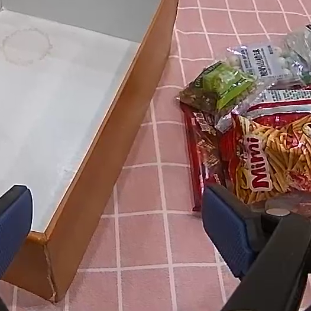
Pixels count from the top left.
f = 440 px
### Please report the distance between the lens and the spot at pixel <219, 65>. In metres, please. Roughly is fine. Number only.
0.40

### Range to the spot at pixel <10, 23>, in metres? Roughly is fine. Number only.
0.47

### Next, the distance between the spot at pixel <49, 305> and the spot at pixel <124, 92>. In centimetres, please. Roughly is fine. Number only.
16

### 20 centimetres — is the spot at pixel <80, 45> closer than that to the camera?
Nope

